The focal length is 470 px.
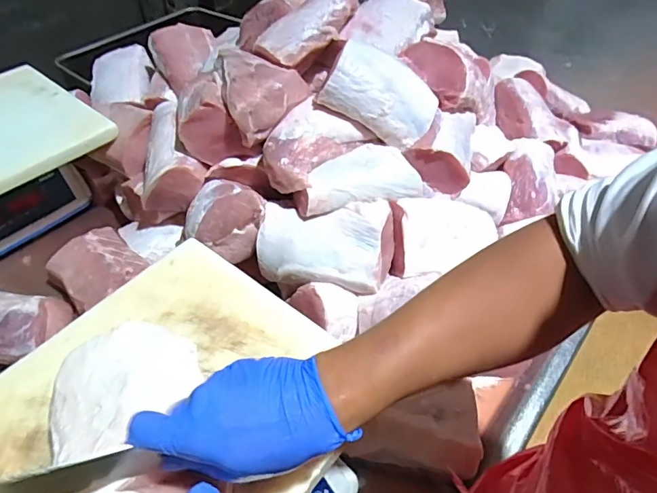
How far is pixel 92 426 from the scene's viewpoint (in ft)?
1.208

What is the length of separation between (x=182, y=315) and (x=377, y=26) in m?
0.538

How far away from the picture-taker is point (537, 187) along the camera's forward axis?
0.766 m

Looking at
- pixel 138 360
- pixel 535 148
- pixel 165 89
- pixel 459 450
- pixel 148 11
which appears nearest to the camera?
pixel 138 360

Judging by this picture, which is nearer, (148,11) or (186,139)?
(186,139)

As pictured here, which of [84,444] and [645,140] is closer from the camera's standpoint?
[84,444]

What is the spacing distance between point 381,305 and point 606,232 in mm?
352

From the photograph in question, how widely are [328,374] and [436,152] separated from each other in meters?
0.433

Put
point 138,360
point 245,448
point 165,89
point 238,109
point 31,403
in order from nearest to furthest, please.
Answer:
1. point 245,448
2. point 138,360
3. point 31,403
4. point 238,109
5. point 165,89

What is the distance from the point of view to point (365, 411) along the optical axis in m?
0.311

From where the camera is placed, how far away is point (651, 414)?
222mm

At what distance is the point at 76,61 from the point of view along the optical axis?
168.4 cm

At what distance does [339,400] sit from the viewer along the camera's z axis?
0.310m

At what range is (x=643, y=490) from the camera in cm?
21.7

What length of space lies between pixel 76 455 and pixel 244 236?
0.358 meters

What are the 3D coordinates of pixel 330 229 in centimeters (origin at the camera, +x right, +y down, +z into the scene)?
(0.3, -2.3, 63.6)

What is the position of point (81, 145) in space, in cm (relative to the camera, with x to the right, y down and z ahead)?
(-40.2, -16.4, 76.3)

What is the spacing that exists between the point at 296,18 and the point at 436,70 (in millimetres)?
235

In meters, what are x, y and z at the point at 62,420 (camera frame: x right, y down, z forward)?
(-0.216, 0.141, 0.382)

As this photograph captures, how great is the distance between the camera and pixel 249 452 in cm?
30.0

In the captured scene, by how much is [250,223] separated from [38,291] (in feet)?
1.317

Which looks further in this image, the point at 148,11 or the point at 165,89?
the point at 148,11

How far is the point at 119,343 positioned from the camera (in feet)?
1.324
